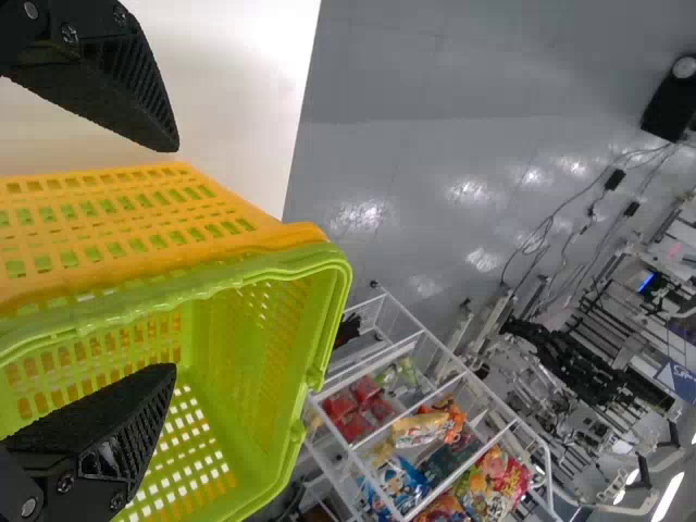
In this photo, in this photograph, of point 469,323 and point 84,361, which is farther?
point 469,323

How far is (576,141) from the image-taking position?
2.847 metres

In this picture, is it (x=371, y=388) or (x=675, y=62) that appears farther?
(x=675, y=62)

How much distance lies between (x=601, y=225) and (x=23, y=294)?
17.720ft

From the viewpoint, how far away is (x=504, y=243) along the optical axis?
3112 mm

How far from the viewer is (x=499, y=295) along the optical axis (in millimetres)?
3831

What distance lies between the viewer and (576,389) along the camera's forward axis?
12.391ft

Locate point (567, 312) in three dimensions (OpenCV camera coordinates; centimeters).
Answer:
(336.0, 85.4, 649.1)

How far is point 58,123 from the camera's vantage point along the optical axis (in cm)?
33.2

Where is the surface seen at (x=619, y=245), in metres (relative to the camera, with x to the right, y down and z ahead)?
(3.913, -0.167, 6.092)

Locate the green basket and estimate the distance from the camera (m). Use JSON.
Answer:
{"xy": [234, 360], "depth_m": 0.449}

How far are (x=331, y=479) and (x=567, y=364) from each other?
313.1 centimetres

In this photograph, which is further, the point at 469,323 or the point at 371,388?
the point at 469,323

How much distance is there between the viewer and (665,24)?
2.619 m

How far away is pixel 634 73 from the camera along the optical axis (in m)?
2.781

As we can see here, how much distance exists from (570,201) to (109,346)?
372.9cm

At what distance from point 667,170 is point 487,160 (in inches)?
172.00

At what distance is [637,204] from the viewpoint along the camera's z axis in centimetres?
525.9
